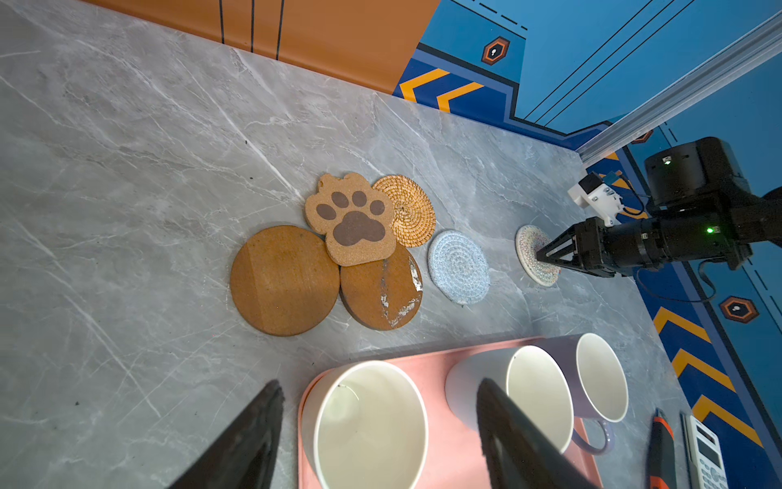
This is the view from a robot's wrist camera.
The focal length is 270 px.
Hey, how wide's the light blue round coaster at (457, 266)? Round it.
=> Approx. 11 cm
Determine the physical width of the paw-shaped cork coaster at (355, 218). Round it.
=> Approx. 11 cm
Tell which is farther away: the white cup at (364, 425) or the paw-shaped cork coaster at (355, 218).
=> The paw-shaped cork coaster
